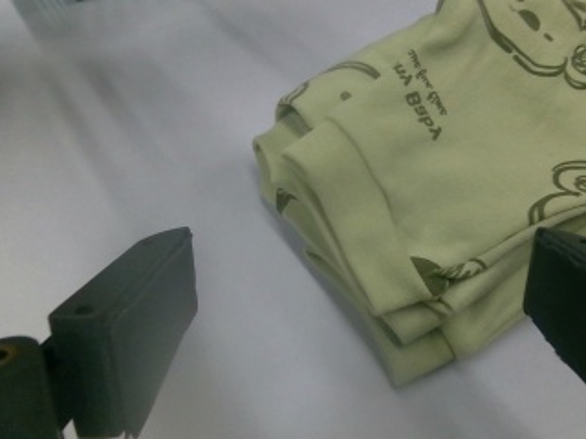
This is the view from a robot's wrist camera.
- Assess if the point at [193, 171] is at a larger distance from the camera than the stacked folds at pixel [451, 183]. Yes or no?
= yes
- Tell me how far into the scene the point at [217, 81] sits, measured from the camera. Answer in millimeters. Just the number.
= 239
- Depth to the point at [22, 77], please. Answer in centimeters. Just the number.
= 26.9
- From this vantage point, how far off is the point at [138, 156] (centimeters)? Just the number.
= 21.8
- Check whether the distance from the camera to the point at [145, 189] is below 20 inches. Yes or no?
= yes
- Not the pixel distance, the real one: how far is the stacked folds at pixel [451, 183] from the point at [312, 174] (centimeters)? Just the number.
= 5.4
